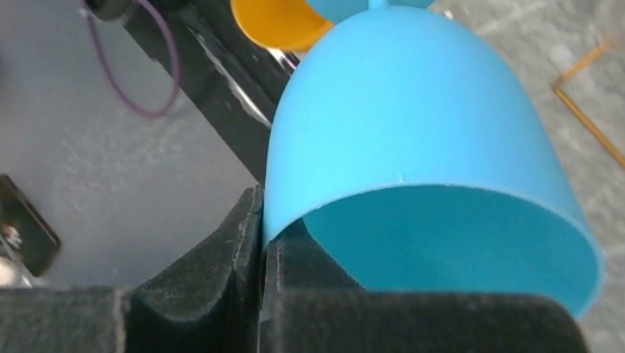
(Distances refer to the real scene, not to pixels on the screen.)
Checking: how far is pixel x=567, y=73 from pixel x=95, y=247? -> Best guess: 58.0 cm.
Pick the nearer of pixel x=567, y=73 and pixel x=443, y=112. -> Should be pixel x=443, y=112.
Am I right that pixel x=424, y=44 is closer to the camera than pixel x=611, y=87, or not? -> Yes
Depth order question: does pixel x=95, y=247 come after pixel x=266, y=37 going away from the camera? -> Yes
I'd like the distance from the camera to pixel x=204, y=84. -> 57.2 cm.
